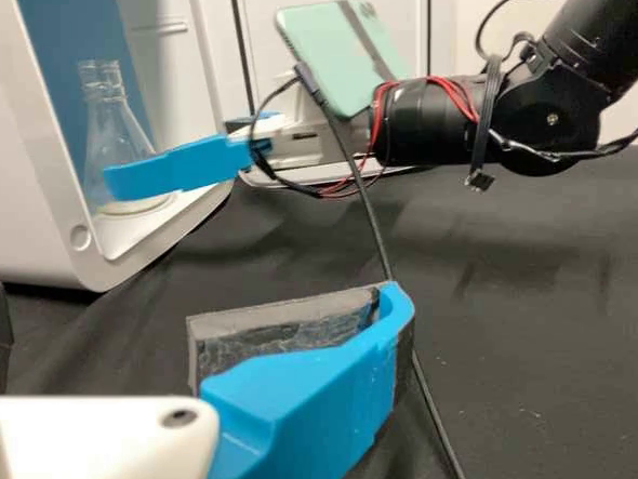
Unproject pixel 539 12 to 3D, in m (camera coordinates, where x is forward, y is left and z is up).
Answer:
(0.569, -0.255, 0.263)

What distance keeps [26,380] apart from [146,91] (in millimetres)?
330

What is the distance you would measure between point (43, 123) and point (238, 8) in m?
0.256

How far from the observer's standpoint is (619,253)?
368 mm

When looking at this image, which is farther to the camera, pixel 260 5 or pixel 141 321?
pixel 260 5

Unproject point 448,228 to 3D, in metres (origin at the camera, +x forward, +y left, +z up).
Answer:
(0.432, -0.116, 0.010)

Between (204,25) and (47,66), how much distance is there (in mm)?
150

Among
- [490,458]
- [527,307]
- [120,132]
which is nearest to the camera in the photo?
[490,458]

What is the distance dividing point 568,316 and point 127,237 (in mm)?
334

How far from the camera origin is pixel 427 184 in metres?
0.536

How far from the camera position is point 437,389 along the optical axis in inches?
10.16

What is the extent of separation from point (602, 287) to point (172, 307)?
299 millimetres

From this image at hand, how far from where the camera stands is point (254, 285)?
367 millimetres

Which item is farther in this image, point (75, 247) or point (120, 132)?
point (120, 132)

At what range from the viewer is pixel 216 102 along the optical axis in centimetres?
52.1

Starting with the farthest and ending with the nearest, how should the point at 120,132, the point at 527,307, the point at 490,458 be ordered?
the point at 120,132
the point at 527,307
the point at 490,458

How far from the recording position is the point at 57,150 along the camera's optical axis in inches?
12.48

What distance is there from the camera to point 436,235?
423 mm

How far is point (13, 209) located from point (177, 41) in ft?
0.808

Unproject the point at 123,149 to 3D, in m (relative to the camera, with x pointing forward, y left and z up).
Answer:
(0.436, 0.173, 0.079)

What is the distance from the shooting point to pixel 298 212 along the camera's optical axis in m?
0.495

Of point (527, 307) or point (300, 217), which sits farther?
point (300, 217)

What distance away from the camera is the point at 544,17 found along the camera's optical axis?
22.46 inches
